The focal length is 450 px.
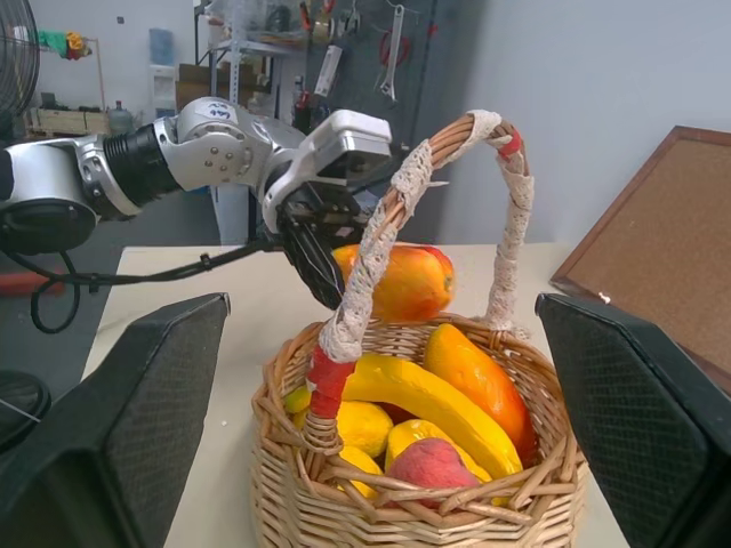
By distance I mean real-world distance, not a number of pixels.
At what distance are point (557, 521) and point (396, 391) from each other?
0.127m

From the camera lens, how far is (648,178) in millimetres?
696

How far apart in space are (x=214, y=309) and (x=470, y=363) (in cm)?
25.5

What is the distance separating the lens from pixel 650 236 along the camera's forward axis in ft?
2.130

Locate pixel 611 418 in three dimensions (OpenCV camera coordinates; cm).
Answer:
(4.1, 2.4, 7.4)

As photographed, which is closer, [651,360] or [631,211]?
[651,360]

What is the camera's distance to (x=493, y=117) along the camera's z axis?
220 millimetres

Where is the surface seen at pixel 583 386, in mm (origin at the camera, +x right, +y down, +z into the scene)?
(41, 21, 83)

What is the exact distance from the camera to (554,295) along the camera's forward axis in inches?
3.82

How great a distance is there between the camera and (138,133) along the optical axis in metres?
0.338

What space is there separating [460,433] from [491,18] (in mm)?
1055

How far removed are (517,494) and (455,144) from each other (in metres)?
0.157

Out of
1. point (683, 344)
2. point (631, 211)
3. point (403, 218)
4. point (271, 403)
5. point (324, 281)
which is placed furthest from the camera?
point (631, 211)

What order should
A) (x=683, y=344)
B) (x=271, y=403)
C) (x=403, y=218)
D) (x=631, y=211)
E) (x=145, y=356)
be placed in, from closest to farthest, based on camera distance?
(x=145, y=356)
(x=403, y=218)
(x=271, y=403)
(x=683, y=344)
(x=631, y=211)

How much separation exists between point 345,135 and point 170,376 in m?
0.237

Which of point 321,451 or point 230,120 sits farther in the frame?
point 230,120

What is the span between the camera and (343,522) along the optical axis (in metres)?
0.203

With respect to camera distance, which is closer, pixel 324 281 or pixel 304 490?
pixel 304 490

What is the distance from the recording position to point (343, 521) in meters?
0.203

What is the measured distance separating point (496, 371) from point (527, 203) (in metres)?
0.118

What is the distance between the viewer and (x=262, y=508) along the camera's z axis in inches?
9.68

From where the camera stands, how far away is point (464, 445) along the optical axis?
27.9cm

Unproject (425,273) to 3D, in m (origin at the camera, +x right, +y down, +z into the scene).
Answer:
(0.040, 0.000, 0.280)
